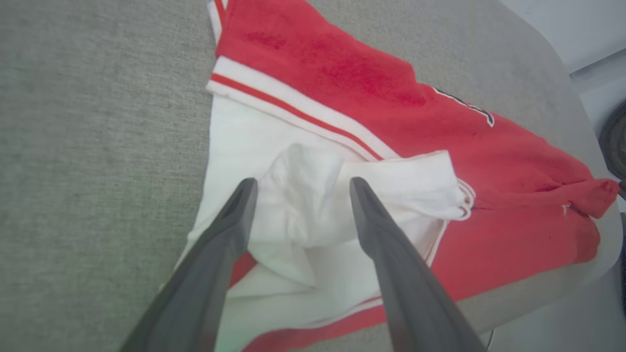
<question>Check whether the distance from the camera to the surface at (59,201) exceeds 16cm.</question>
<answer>no</answer>
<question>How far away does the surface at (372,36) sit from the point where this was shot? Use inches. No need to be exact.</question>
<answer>That's 7in.</answer>
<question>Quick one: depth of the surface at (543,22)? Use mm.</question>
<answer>It's about 657mm away.</answer>
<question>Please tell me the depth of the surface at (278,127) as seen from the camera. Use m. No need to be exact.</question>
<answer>0.13m or so.</answer>
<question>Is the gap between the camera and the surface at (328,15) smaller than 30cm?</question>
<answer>yes</answer>
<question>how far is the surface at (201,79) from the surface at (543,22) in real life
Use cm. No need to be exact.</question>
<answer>They're about 98cm apart.</answer>
